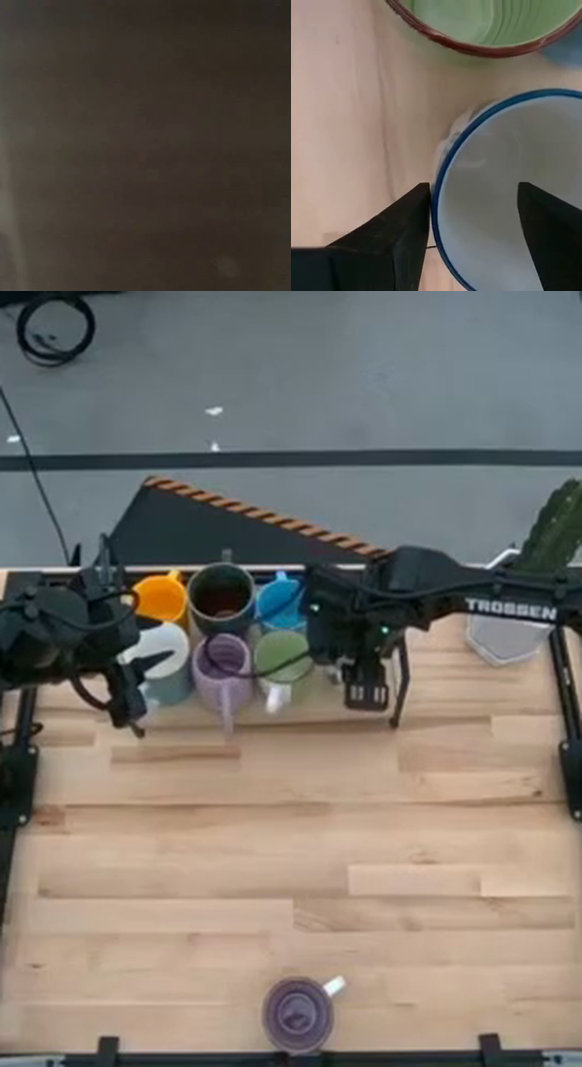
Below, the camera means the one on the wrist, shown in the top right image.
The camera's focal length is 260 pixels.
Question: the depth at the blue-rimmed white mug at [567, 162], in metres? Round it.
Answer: 0.13 m

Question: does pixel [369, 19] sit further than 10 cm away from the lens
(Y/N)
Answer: Y

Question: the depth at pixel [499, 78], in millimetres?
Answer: 219 mm

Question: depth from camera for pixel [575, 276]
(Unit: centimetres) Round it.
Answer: 6 cm

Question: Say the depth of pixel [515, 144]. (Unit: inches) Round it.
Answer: 6 in

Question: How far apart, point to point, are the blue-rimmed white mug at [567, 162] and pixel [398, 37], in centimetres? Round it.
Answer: 16 cm

